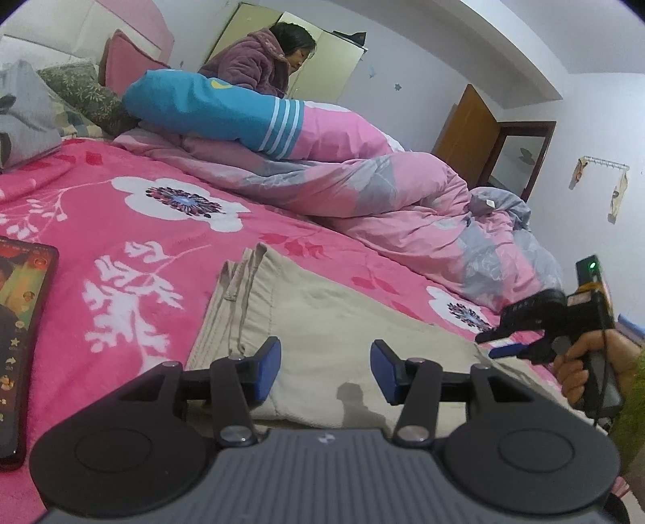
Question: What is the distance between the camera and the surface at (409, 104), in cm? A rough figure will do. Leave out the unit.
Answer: 239

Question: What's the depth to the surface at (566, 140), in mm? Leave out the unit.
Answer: 1635

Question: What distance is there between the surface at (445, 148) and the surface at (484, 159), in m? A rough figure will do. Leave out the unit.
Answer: 0.61

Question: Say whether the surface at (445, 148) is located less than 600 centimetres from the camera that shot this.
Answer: yes

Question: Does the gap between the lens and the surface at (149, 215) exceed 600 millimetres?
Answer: no

